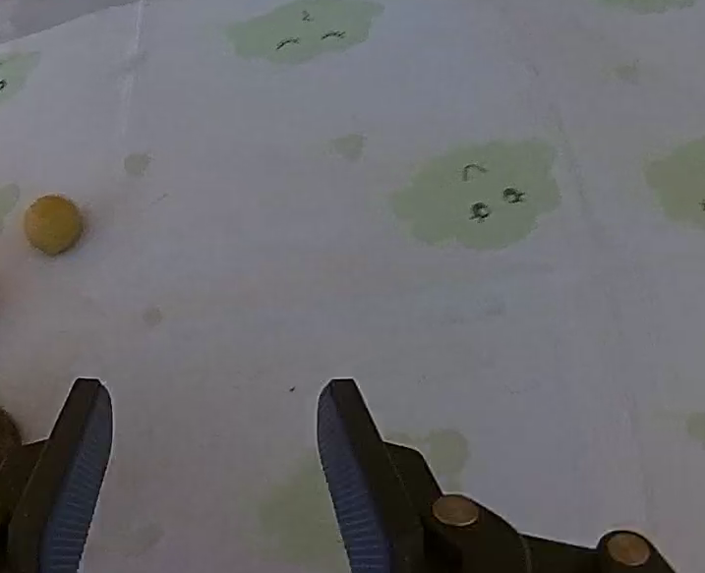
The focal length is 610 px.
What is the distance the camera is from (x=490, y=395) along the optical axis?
196 mm

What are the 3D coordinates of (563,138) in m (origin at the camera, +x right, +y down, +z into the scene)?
(0.089, -0.058, 0.233)

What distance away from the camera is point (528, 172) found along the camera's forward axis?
0.750ft

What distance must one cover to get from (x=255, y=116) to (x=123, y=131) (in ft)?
0.207

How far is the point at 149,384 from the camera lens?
0.207 m

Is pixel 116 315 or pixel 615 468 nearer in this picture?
pixel 615 468

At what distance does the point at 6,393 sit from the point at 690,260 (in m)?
0.271

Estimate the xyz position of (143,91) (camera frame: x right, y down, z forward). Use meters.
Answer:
(-0.098, -0.093, 0.263)

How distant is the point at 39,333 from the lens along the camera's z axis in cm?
21.8

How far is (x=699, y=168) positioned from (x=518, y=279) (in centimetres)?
10.0

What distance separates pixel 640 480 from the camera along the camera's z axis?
17.9 cm

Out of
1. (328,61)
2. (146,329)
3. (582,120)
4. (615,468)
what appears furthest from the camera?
(328,61)

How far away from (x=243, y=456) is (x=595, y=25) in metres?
0.245

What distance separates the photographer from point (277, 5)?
278 millimetres

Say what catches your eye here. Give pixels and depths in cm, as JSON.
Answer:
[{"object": "white cloth", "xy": [522, 315], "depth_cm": 20.6}]

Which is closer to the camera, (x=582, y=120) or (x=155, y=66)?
(x=582, y=120)

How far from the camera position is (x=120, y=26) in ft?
0.933

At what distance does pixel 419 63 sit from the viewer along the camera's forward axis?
0.835 ft
